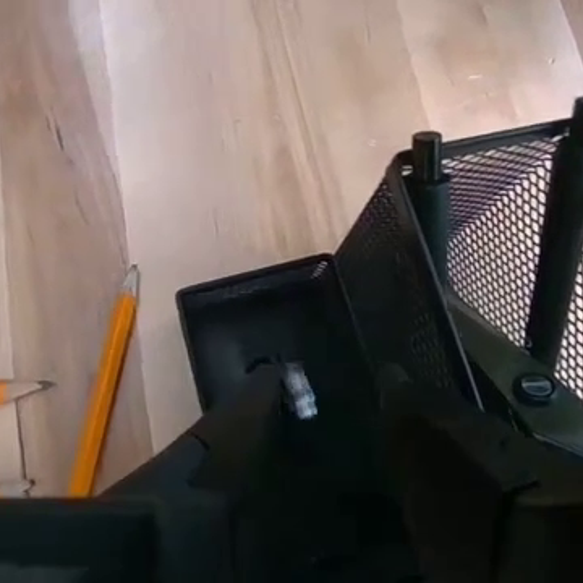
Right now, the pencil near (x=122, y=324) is 10.6 centimetres from the gripper tips.
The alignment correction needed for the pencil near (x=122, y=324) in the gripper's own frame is 7.0 centimetres left and 2.2 centimetres down.
